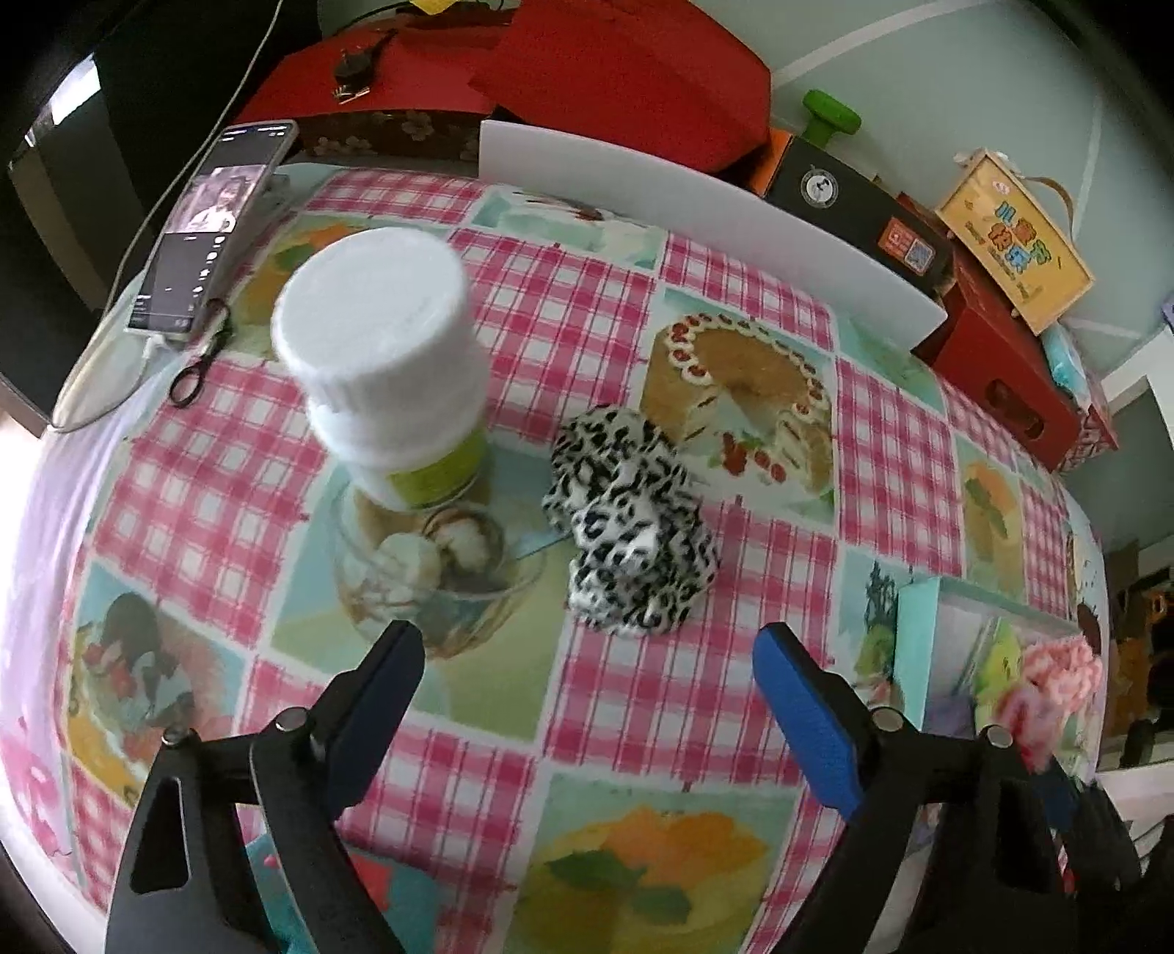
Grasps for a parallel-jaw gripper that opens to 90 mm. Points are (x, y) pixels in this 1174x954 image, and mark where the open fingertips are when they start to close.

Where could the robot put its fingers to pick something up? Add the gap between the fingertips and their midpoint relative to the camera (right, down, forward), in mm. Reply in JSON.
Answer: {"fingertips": [[276, 416], [507, 328]], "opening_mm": 72, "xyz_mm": [-55, -38, 114]}

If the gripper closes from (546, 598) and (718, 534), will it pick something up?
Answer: Yes

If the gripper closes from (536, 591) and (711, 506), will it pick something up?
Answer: Yes

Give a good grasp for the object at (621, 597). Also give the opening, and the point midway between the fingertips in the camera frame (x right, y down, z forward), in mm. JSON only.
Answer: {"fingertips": [[558, 617], [687, 447]], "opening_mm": 90, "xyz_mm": [17, 8, 174]}

